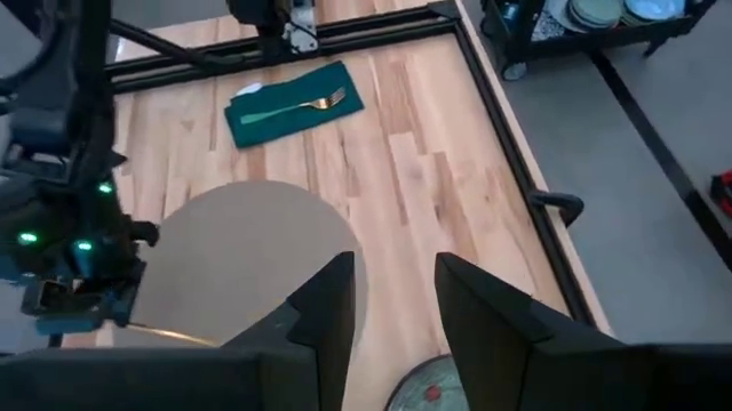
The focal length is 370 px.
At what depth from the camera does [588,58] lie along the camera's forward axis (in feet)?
5.858

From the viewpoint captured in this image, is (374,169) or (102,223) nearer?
(102,223)

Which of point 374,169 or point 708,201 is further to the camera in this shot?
point 708,201

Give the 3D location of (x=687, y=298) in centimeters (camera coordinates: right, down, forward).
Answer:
(111.3, 31.7, 126.0)

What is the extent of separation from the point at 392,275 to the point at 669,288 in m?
1.273

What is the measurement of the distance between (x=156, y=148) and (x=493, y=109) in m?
0.621

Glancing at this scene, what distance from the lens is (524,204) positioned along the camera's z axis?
58.0 cm

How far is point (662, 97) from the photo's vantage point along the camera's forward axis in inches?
64.98

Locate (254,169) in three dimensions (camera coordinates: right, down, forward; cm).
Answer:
(-19.0, -6.4, 65.0)

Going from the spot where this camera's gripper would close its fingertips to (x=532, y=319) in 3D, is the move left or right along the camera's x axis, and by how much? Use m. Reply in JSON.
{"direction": "right", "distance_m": 0.020}

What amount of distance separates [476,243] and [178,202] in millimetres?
493

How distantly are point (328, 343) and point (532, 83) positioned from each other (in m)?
1.954

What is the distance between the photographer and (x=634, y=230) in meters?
1.384

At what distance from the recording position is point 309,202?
0.611 m

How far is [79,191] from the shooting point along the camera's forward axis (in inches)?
13.71

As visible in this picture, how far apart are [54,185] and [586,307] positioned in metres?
0.621

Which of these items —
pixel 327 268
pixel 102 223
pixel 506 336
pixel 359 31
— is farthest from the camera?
pixel 359 31

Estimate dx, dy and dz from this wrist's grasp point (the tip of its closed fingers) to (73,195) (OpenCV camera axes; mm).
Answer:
(-286, -28, 241)

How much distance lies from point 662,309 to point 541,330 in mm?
1580

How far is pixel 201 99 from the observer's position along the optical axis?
2.415ft

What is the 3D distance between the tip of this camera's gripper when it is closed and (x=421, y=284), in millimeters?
444

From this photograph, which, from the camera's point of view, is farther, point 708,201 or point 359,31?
point 708,201

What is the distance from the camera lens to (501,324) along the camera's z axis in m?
0.067

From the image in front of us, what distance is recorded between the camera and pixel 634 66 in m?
1.745

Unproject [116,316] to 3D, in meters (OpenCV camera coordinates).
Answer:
(-0.265, 0.119, 0.396)

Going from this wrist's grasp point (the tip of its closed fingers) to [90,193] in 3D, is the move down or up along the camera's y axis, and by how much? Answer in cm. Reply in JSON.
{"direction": "up", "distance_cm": 3.1}

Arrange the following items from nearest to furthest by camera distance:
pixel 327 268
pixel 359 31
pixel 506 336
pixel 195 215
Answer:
pixel 506 336 < pixel 327 268 < pixel 195 215 < pixel 359 31
